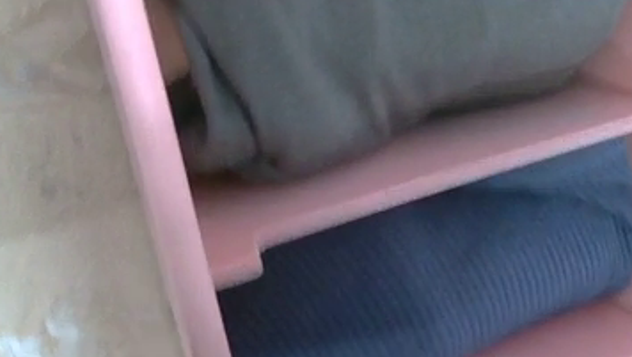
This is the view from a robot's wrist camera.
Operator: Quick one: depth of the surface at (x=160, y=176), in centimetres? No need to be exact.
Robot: 11cm
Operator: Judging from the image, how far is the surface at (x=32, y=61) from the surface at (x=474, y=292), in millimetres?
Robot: 109mm
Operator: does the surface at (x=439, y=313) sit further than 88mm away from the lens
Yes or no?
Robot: yes
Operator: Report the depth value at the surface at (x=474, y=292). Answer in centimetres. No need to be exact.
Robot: 17cm
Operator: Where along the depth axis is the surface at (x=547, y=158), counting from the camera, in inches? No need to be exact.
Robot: 7in
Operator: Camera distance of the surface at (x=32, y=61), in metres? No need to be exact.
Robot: 0.17m
